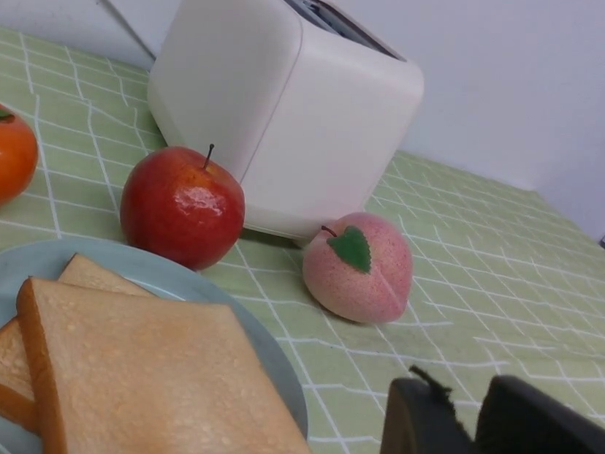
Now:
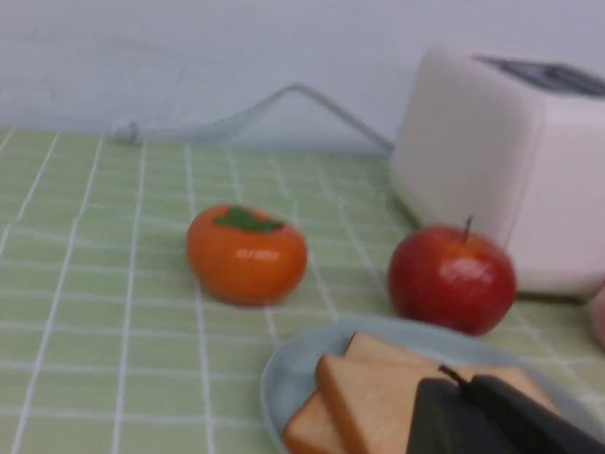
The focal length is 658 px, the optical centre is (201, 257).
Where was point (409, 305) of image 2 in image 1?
[137, 230]
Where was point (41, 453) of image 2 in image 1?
out of view
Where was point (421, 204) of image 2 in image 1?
[170, 124]
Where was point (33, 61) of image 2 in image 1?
out of view
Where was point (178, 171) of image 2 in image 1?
out of view
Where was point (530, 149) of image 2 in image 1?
[278, 87]
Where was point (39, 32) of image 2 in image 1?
out of view
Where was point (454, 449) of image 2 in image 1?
on the gripper
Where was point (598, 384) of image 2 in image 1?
[298, 325]
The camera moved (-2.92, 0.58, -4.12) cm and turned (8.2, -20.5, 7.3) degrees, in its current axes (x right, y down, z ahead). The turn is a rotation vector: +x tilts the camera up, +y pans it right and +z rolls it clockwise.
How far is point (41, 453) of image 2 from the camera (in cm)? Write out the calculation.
Same point in image 1: out of view, so can't triangulate
Depth ≈ 31.2 cm
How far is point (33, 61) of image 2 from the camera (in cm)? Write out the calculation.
Same point in image 1: out of view, so can't triangulate
Depth ≈ 75.5 cm
